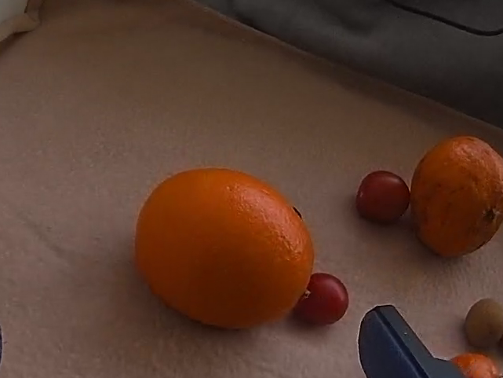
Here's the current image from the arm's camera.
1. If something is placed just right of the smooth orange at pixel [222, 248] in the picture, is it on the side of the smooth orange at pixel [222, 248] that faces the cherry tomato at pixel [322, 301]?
Yes.
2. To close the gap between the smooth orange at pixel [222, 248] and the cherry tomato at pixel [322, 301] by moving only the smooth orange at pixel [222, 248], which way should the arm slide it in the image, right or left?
Right.
